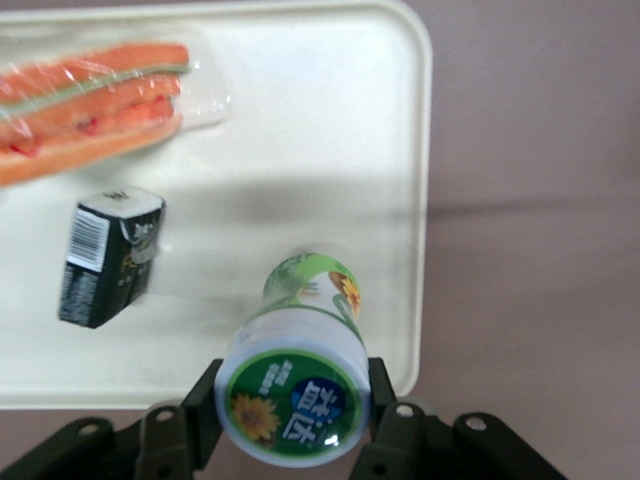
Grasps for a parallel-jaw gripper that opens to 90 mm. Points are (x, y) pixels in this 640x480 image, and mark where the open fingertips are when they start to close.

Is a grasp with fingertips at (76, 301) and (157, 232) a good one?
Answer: No

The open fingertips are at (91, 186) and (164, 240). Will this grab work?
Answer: No

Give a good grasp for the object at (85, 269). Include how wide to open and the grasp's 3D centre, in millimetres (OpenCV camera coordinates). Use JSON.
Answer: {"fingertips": [[66, 223], [166, 285]], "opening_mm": 69, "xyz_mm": [-128, 9, 236]}

